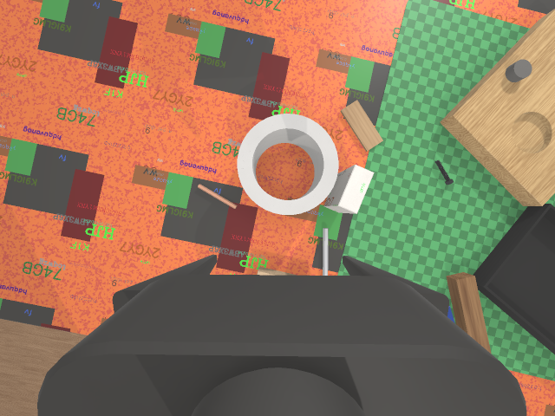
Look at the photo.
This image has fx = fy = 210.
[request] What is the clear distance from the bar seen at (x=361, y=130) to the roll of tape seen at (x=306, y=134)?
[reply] 49 millimeters
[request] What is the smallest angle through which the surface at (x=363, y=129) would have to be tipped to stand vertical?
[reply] 90°
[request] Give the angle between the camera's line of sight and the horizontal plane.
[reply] 88°
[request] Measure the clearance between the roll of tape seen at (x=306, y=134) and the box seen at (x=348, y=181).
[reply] 9 millimeters
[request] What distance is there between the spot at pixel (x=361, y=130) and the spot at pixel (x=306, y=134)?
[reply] 90 millimeters
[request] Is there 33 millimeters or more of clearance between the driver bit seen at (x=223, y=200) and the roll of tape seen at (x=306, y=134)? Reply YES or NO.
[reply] NO
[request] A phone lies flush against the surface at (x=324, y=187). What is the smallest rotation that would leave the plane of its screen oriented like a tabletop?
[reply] 0°
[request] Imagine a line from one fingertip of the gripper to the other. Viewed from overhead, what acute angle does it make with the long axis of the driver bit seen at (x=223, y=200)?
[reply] 30°
